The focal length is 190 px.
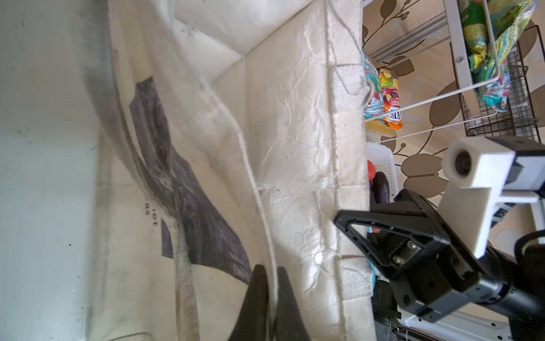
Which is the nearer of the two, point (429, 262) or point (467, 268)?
point (467, 268)

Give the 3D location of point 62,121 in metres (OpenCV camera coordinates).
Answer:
(-0.259, -0.062, 0.238)

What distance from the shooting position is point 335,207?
20.6 cm

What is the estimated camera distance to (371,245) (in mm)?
204

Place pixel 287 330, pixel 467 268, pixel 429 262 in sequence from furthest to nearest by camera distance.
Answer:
1. pixel 429 262
2. pixel 467 268
3. pixel 287 330

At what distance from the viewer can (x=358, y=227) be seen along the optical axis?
20.3cm

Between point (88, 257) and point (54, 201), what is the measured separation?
0.07 meters

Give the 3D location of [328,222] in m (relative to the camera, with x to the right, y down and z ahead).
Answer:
(0.065, 0.049, 0.209)

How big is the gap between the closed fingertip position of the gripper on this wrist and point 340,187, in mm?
139

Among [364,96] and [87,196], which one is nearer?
[364,96]

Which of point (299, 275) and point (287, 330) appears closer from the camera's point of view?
point (287, 330)

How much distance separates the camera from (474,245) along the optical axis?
16.3 centimetres

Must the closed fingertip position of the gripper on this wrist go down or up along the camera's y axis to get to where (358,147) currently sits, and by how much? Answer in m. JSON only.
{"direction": "up", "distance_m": 0.077}

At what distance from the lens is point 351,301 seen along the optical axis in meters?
0.20

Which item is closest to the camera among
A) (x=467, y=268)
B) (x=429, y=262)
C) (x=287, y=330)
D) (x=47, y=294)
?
(x=287, y=330)

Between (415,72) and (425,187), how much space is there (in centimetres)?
40.3

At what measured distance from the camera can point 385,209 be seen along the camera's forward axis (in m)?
0.20

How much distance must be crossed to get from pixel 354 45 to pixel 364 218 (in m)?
0.16

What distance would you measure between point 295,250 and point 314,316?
68 millimetres

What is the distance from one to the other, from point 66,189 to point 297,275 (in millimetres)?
295

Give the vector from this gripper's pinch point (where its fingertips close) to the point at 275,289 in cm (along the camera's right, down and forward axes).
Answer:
(0.3, -0.9, -1.9)

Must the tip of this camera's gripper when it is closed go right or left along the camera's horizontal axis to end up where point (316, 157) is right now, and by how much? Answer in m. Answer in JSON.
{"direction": "right", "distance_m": 0.052}

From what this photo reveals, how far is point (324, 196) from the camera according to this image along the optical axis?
208mm

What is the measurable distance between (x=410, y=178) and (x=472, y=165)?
2.132 ft

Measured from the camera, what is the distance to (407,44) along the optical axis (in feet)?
2.34

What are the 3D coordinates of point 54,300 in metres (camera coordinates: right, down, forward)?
(-0.245, 0.135, 0.217)

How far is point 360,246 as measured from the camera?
20.4 centimetres
